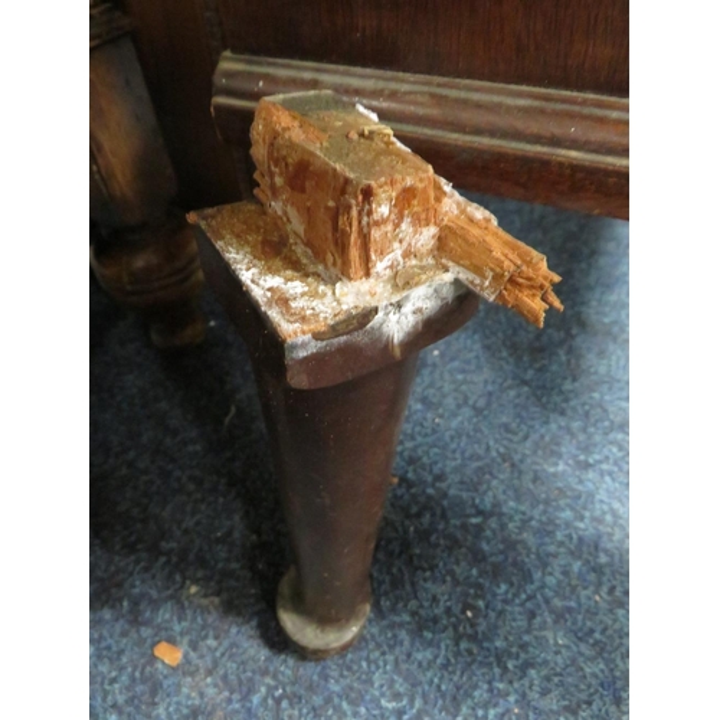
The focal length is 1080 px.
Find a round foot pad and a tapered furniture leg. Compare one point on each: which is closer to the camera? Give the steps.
Round foot pad: pixel (311, 628), depth ~ 57.4 cm
Tapered furniture leg: pixel (323, 402), depth ~ 41.6 cm
Comparison: 41.6 < 57.4
Closer: tapered furniture leg
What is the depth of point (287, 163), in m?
0.38
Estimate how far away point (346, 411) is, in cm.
42.3
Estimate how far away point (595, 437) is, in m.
0.71
